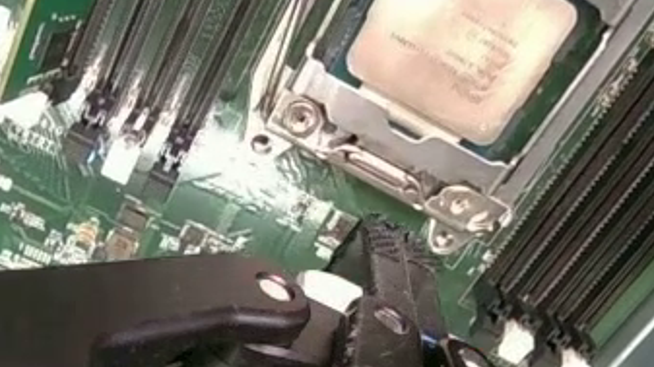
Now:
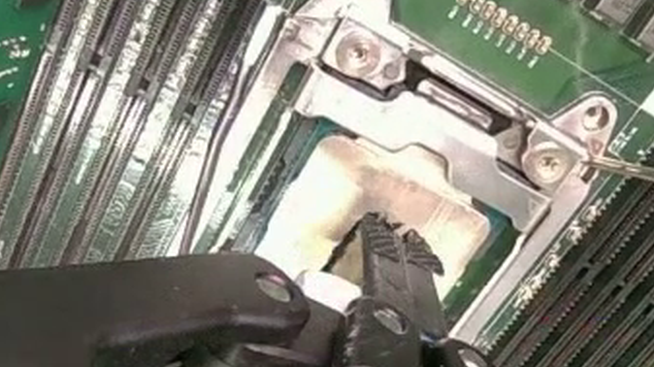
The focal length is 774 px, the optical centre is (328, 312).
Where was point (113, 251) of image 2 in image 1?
[211, 56]
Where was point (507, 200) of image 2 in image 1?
out of view
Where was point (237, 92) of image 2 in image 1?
out of view
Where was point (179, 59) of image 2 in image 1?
out of view
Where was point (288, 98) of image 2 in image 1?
out of view
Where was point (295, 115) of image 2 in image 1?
out of view
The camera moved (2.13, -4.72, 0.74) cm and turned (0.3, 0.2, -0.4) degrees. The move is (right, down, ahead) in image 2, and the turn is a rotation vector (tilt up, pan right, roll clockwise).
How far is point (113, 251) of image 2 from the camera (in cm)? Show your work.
Match in image 1: (211, 56)
Lens distortion: small
Corrected for the turn = (211, 56) rotated by (-0.3, -0.2, 0.4) degrees = (210, 60)
Disparity in y = 60 - 251 = -191 px
Pixels from centre = 60 - 312 = -252 px
Depth = (focal length · move down - pixels from centre · move ahead) / disparity = (774 · (-4.72) - (-252) · 0.74) / (-191) = (-3653.28 - (-186.48)) / (-191) = -3466.8 / (-191) = 18.2 cm
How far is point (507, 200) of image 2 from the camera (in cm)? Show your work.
Match in image 1: out of view, so can't triangulate
Depth by eye ≈ 16.4 cm
